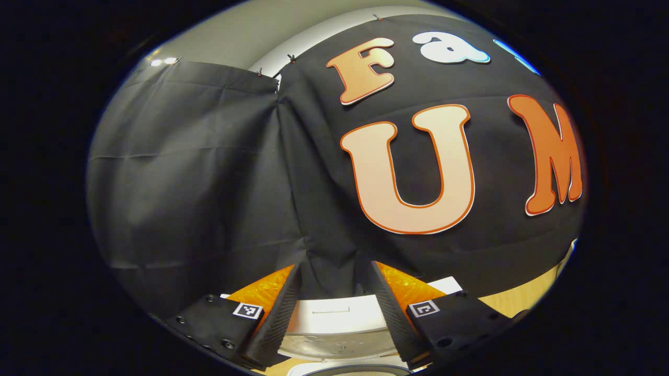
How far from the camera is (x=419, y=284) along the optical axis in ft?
0.308

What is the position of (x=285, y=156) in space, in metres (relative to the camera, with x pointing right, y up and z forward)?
(-0.219, 0.170, 0.715)

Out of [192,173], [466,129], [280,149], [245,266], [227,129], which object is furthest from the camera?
[280,149]

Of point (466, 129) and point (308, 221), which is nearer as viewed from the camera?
point (466, 129)

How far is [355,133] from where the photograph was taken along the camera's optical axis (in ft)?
1.583

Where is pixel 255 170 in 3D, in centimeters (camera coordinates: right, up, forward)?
(-30.0, 8.6, 58.8)

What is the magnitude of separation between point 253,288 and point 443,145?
441 mm

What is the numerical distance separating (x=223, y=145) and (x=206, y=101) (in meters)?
0.294

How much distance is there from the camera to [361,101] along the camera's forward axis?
1.549ft

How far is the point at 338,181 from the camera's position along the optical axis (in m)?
0.580

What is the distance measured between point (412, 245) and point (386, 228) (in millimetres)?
96

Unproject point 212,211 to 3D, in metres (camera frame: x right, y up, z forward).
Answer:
(-0.380, -0.075, 0.422)

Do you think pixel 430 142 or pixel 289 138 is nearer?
pixel 430 142

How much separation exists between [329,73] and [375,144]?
481 mm

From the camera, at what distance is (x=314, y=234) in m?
0.614

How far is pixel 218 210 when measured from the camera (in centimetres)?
43.9

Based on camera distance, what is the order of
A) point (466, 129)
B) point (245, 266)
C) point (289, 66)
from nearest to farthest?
1. point (466, 129)
2. point (245, 266)
3. point (289, 66)

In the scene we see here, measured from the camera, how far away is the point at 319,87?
0.613 meters

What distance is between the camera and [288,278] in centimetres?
12.1

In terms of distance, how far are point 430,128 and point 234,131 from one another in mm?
686

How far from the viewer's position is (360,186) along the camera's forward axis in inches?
19.22

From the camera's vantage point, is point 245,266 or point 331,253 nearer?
point 245,266

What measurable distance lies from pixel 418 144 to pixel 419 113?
0.316ft
